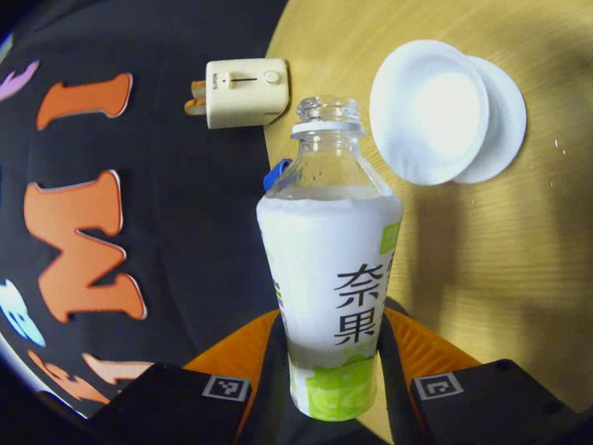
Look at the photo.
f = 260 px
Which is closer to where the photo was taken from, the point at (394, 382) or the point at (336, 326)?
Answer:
point at (394, 382)
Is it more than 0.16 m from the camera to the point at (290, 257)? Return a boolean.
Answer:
false
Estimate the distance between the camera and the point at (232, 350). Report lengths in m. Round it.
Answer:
0.10
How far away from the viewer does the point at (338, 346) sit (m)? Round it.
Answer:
0.10
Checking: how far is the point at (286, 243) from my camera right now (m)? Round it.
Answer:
0.09
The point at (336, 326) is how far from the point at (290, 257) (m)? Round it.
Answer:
0.04
